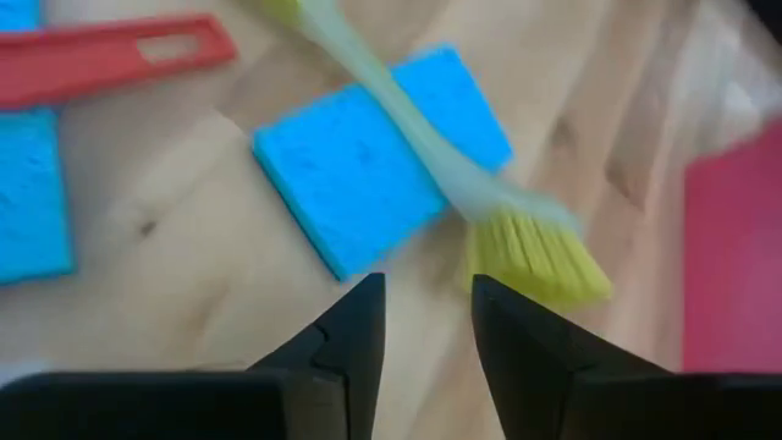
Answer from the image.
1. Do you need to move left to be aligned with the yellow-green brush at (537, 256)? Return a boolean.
False
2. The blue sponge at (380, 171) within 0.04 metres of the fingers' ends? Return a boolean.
False
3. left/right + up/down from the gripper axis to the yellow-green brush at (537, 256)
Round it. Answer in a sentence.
In the gripper's own frame, pointing the fingers straight at the yellow-green brush at (537, 256) calls for a shift of 2 inches right and 1 inch down.
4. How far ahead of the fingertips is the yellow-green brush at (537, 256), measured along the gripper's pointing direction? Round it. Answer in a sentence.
Moving straight along its axis, the tool tip reaches the level of the yellow-green brush at (537, 256) after 3 inches.
